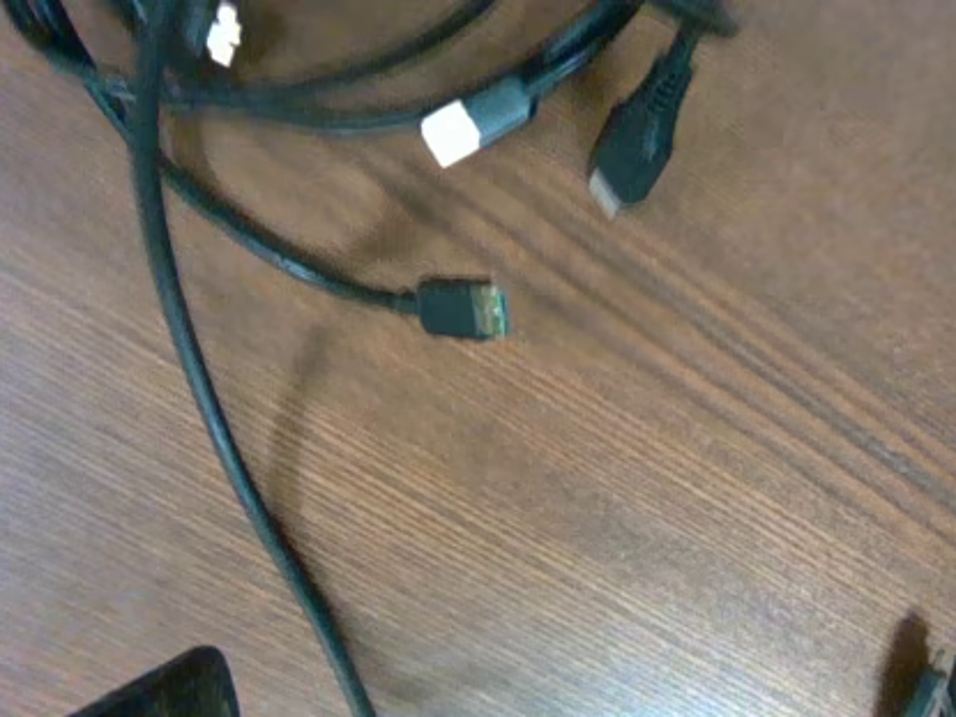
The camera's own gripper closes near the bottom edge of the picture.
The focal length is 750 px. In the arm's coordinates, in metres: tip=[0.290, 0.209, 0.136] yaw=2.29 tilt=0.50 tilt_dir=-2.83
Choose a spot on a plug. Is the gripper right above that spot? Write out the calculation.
Plug: at (457, 303)
Going straight down, the gripper lands at: (498, 537)
Gap right in the image ≈ -0.014 m
Gap up in the image ≈ 0.067 m
Image right, in the arm's axes = (cos(yaw), sin(yaw)) = (cos(2.29), sin(2.29)) = (-0.659, 0.752)
Image up, in the arm's axes = (-sin(yaw), cos(yaw)) = (-0.752, -0.659)
Move = gap right × image right + gap up × image up = -0.014 × (-0.659, 0.752) + 0.067 × (-0.752, -0.659) = (-0.041, -0.055) m
Target = tip + move = (0.290, 0.209) + (-0.041, -0.055) = (0.249, 0.154) m
Distance to move = √((-0.041)² + (-0.055)²) = 0.069 m
Lined up (within 0.02 m)? 0.069 ≥ 0.02, so no
